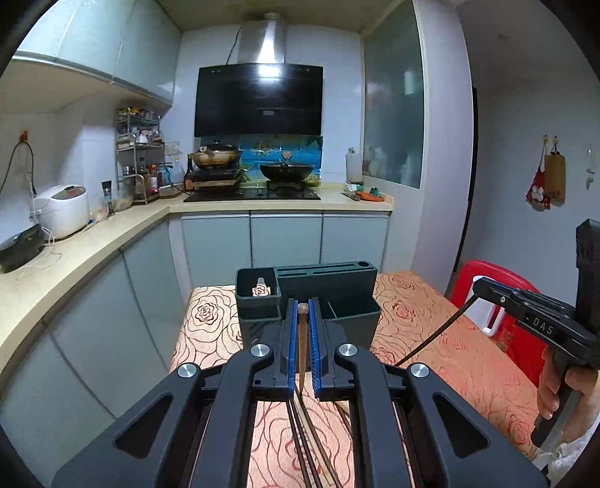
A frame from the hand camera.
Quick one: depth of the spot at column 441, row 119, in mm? Its depth is about 759 mm.
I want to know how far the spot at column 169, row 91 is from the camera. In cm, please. Depth: 115.2 cm.
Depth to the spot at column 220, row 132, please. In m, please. Close to 1.303 m.
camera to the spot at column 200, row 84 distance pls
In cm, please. It's 113.8 cm away.
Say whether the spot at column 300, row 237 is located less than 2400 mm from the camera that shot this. yes
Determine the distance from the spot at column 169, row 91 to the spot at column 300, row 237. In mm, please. approx 1389 mm
